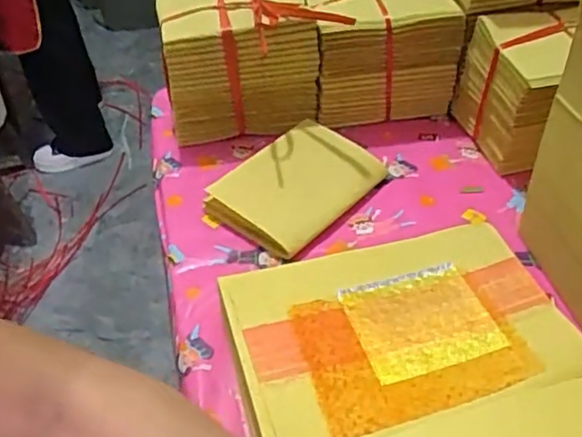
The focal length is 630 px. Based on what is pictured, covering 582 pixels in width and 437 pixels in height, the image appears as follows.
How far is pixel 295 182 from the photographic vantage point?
25.22 inches

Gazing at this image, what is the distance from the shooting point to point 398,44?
2.195 feet

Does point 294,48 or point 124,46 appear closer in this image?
point 294,48

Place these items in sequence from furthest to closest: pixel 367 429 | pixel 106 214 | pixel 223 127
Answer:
1. pixel 106 214
2. pixel 223 127
3. pixel 367 429

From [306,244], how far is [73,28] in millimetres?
1650

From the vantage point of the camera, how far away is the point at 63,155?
183.5 cm

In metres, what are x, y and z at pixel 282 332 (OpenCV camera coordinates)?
(-0.006, 0.085, 0.470)

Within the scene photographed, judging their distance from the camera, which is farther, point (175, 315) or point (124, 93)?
point (124, 93)

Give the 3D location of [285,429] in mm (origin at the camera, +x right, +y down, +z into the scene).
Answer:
(-4, 135, 410)

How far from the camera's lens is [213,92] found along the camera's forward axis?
2.222 feet

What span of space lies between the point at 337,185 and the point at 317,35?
15.8 centimetres

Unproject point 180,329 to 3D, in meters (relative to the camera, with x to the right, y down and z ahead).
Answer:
(-0.093, 0.093, 0.533)

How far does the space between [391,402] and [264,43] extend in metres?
0.379

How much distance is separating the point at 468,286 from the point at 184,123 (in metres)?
0.366

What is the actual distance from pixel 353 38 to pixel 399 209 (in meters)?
0.188

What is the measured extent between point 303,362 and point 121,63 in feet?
6.660

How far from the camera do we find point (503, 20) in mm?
651

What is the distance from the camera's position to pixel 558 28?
0.608 m

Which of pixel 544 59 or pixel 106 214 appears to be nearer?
pixel 544 59

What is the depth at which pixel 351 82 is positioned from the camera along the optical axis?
2.291 ft

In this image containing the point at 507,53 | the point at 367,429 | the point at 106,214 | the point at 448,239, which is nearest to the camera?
the point at 367,429

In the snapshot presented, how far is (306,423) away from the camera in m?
0.415

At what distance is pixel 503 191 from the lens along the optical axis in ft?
2.121
